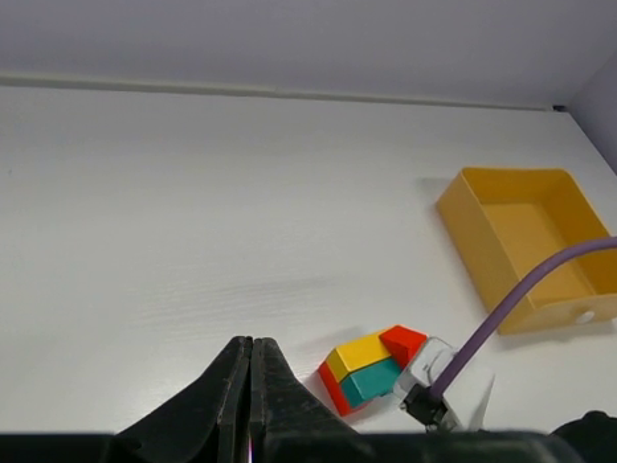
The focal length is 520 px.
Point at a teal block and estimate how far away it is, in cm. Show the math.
Position in the image: (371, 381)
Edge pixels: (365, 366), (378, 396)
Apparent span = √((378 - 365)² + (396 - 366)²) = 33 px
Real span ≈ 2.6 cm
Distance = focal length · real span / apparent span = 520 · 2.6 / 33 = 41.0 cm
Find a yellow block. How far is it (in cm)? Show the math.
Position in the image: (354, 355)
Edge pixels: (330, 368), (381, 342)
Apparent span = √((381 - 330)² + (368 - 342)²) = 57 px
Real span ≈ 5.1 cm
Distance = focal length · real span / apparent span = 520 · 5.1 / 57 = 46.5 cm
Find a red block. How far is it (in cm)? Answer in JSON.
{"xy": [404, 341], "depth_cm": 44.9}
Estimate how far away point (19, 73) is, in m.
0.627
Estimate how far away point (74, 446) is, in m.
0.034
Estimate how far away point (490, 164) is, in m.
0.770
